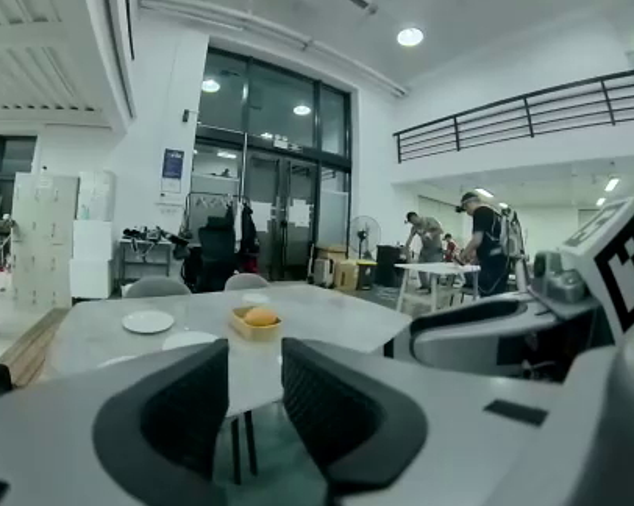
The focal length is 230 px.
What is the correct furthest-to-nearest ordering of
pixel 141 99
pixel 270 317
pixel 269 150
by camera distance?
pixel 269 150 → pixel 141 99 → pixel 270 317

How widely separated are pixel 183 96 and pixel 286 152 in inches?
82.11

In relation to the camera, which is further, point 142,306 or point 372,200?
point 372,200

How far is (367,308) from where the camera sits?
1066mm

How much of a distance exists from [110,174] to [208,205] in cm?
147.4

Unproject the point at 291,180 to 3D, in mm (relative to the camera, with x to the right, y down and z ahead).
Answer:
(-455, -1374, 4319)

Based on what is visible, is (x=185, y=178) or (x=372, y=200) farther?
(x=372, y=200)

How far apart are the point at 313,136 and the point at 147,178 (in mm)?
3395

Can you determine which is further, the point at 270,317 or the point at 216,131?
the point at 216,131

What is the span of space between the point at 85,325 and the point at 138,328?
0.162 meters

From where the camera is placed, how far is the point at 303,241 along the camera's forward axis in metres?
4.572

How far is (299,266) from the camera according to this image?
456.5 centimetres

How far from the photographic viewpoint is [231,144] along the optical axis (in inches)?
139.42

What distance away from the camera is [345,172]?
16.975 feet

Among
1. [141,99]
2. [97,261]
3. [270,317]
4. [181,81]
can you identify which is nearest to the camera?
[270,317]

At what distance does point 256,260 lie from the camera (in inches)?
145.54

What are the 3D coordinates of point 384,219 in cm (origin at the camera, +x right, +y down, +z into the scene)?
(157.5, -74.8, 549.9)

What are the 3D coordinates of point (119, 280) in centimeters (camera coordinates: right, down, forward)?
(-254.5, 43.9, 239.9)

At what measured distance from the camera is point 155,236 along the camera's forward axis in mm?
2481

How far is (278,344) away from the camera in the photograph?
0.630m

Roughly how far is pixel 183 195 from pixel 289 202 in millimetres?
1973

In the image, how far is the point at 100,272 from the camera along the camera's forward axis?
2.038 m

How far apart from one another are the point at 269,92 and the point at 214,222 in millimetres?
3150
